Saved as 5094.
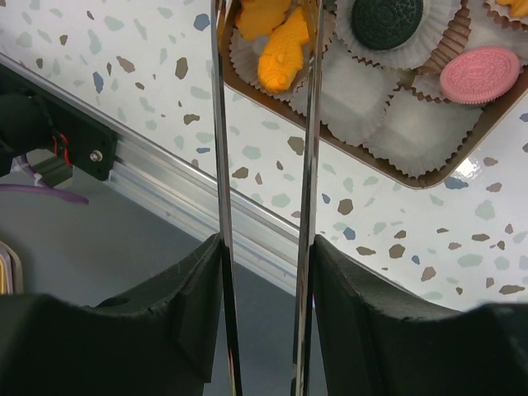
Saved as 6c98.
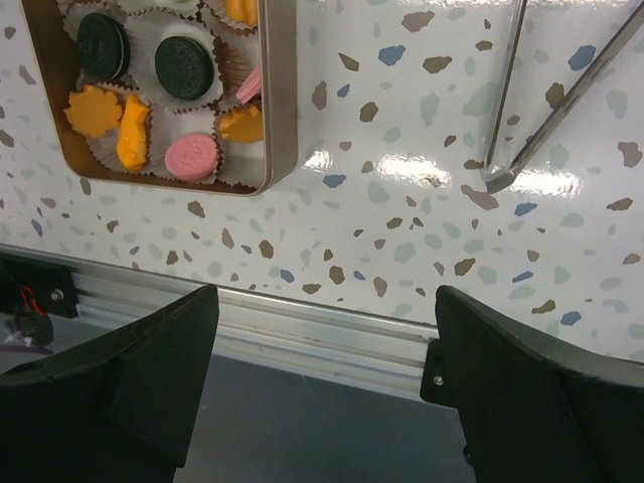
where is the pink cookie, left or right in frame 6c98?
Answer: left
